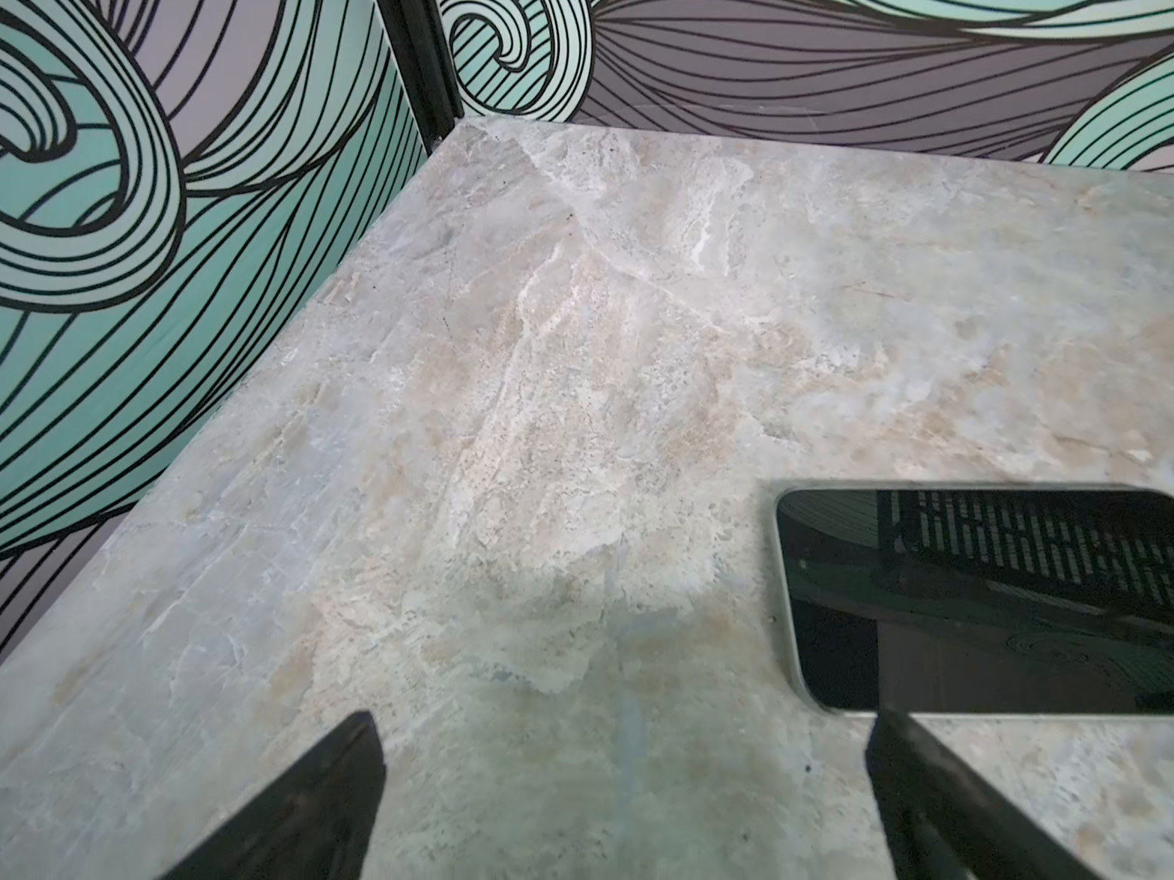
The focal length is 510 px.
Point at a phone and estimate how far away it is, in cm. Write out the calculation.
Position in the image: (973, 601)
Edge pixels: (1039, 715), (1043, 487)
Apparent size = √((1043 - 1039)² + (715 - 487)²) = 228 px
Physical size ≈ 7.8 cm
Distance = focal length × physical size / apparent size = 510 × 7.8 / 228 = 17.4 cm
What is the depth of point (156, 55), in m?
0.236
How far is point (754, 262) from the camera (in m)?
0.276
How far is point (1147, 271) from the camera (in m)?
0.258
